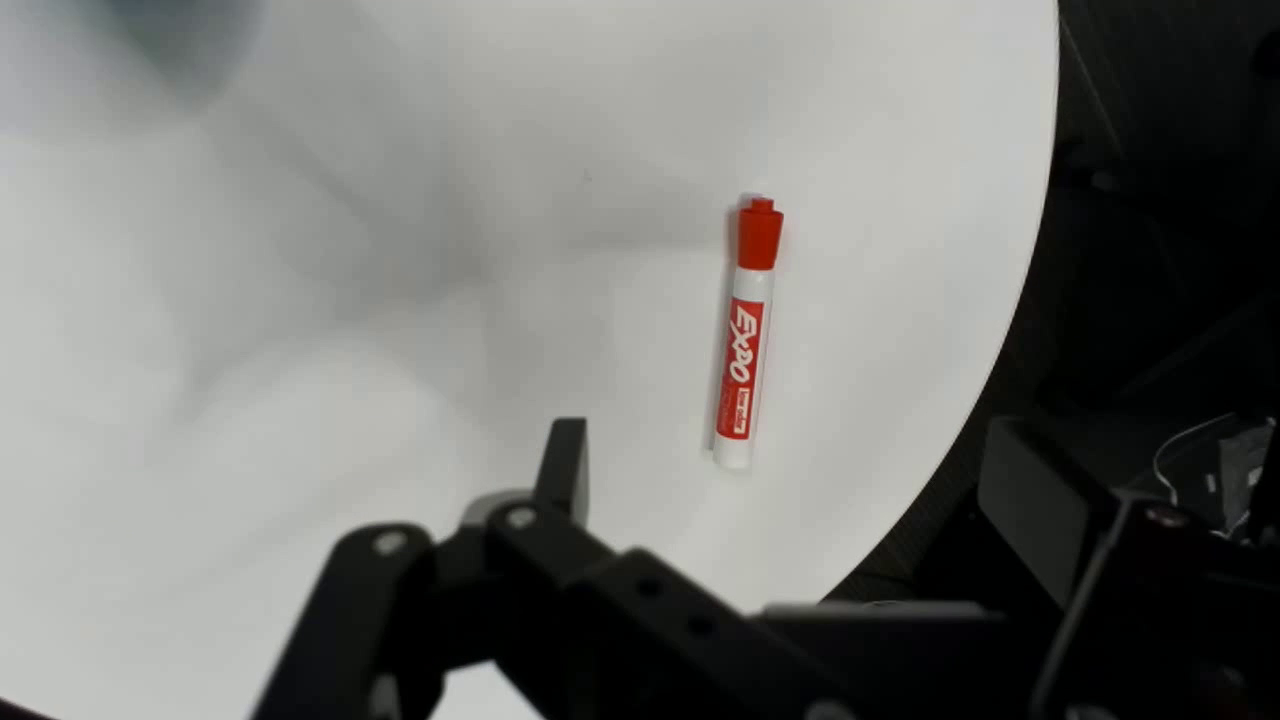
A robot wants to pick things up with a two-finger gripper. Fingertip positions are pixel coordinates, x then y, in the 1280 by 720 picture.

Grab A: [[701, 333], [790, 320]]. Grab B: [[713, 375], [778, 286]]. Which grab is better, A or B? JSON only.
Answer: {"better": "A", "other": "slips"}

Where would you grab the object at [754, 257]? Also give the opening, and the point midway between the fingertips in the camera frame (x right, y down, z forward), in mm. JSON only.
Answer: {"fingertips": [[711, 331], [785, 345]], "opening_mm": 35, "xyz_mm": [46, -11, 329]}

